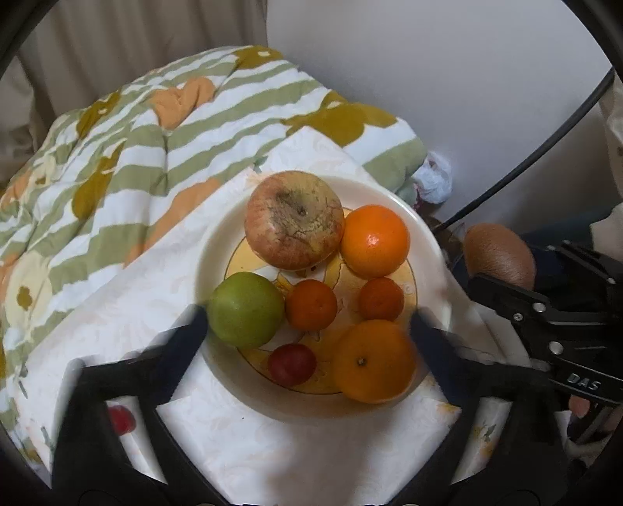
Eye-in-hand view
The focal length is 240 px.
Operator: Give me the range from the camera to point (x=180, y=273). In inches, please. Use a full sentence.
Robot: The distance from the camera to point (x=180, y=273) is 7.4 in.
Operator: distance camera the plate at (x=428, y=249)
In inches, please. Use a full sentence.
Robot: The plate at (x=428, y=249) is at a depth of 7.3 in.
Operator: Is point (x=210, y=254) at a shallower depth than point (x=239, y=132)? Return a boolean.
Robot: True
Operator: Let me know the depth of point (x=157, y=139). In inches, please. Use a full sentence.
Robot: The photo places point (x=157, y=139) at a depth of 18.3 in.
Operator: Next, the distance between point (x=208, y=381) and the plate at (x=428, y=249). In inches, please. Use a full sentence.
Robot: The plate at (x=428, y=249) lies at a distance from point (x=208, y=381) of about 8.3 in.
